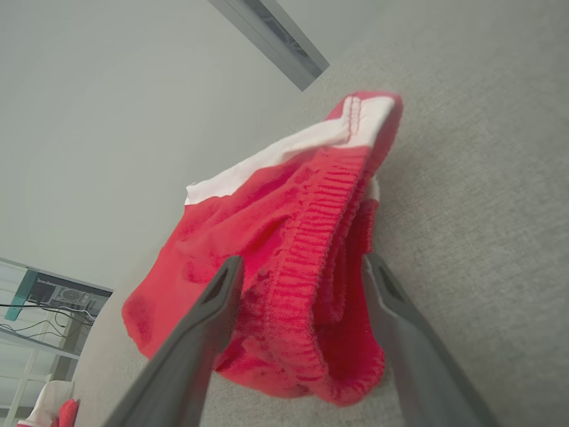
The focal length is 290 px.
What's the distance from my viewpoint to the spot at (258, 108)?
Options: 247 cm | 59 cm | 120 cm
59 cm
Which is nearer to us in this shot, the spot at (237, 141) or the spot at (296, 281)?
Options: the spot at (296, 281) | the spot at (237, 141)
the spot at (296, 281)
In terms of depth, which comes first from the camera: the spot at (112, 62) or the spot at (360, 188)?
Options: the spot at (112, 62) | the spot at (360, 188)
the spot at (360, 188)
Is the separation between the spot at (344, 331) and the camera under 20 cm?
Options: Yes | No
Yes
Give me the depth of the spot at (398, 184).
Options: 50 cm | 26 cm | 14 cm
14 cm
